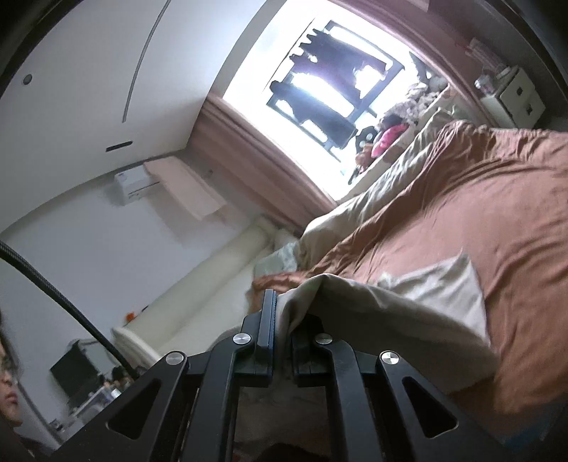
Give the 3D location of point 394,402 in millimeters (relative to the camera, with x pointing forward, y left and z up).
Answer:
(47, -34, -49)

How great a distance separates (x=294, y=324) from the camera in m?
0.091

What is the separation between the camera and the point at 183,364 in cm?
6.3

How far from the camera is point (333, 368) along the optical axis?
0.064 m

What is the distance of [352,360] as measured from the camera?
0.213 feet

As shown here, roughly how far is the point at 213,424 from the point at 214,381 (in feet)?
0.055

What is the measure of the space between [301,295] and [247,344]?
3.3cm

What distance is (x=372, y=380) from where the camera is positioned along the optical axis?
0.065 meters

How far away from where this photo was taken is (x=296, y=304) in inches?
3.72

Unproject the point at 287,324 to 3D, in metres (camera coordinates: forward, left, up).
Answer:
(0.091, -0.002, -0.036)

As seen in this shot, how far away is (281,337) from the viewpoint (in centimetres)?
8.9

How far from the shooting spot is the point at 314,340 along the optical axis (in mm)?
80
